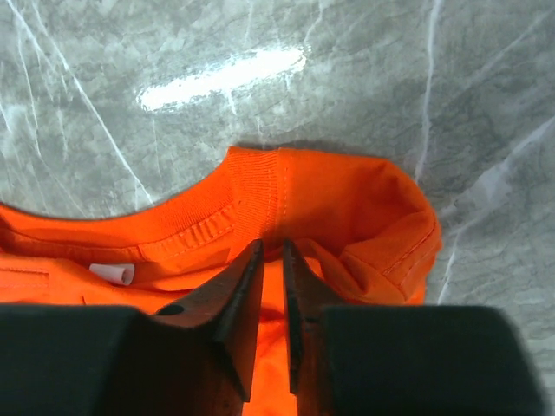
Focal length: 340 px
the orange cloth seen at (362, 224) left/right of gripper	right
